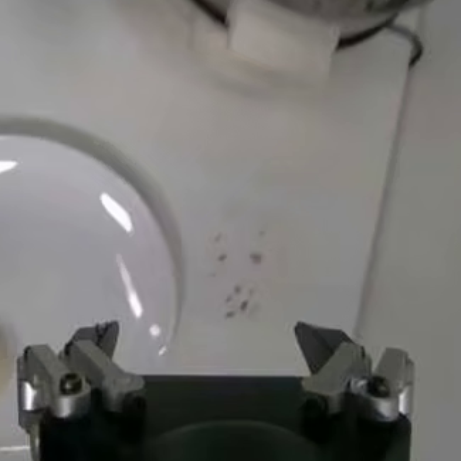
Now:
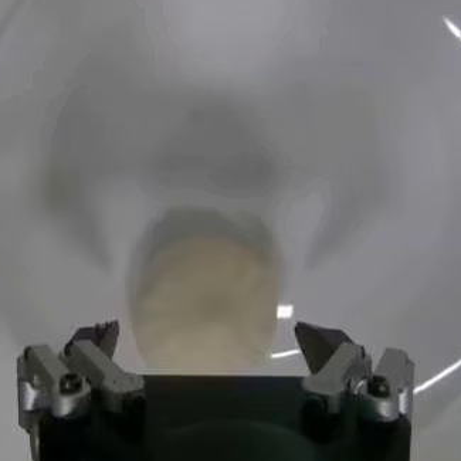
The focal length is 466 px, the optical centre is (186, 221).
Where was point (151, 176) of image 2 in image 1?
out of view
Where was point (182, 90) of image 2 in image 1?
out of view
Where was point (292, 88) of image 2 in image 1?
[48, 250]
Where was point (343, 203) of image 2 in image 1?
[64, 320]
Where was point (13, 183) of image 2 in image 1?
out of view
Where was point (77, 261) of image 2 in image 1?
out of view
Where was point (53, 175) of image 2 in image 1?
out of view
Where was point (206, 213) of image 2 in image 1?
out of view
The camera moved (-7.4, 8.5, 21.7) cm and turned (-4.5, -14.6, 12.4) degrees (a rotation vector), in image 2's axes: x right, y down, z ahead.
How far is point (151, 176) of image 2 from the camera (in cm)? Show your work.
In image 1: out of view, so can't triangulate
Depth ≈ 26.9 cm
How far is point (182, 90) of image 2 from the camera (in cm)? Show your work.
In image 1: out of view, so can't triangulate
Depth ≈ 26.7 cm
